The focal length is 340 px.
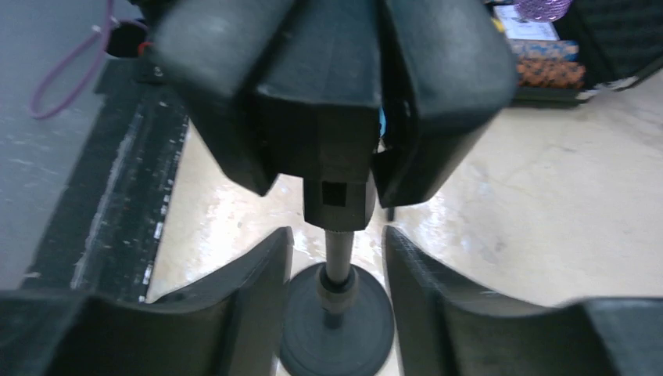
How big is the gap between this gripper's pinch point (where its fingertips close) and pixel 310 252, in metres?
0.20

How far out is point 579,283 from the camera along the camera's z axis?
12.97 inches

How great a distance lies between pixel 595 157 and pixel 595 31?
0.19m

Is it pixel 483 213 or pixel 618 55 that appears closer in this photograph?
pixel 483 213

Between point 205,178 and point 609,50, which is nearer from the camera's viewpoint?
point 205,178

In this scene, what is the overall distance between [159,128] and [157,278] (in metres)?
0.19

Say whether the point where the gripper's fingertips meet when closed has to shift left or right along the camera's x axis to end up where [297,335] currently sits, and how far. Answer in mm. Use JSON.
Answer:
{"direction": "left", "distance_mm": 32}

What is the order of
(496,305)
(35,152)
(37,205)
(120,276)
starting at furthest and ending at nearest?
(35,152)
(37,205)
(120,276)
(496,305)

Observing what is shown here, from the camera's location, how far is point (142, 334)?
0.04m

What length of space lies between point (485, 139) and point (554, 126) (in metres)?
0.10

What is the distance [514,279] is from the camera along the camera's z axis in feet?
1.08

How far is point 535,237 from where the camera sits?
353mm

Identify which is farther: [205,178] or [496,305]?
[205,178]

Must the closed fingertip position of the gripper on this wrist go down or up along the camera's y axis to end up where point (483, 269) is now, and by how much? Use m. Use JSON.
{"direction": "down", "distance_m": 0.049}

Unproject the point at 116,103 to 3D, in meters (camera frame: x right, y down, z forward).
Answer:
(-0.278, -0.113, 0.423)

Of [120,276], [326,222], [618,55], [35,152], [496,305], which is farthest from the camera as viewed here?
[618,55]

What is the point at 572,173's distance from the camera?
0.40 meters

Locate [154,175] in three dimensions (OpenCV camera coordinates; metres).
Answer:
(-0.204, -0.019, 0.375)

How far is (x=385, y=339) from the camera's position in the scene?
0.29 metres

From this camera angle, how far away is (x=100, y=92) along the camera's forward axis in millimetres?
430

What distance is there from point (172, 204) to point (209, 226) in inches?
2.03

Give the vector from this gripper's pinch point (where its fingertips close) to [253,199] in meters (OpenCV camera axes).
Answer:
(-0.089, -0.019, 0.219)

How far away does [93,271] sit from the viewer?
317 mm

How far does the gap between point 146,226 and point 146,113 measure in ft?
0.52

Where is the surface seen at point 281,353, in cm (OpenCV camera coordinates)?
(-4.7, 13.4, 28.2)

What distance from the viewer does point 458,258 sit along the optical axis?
340mm

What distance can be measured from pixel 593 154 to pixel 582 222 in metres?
0.10
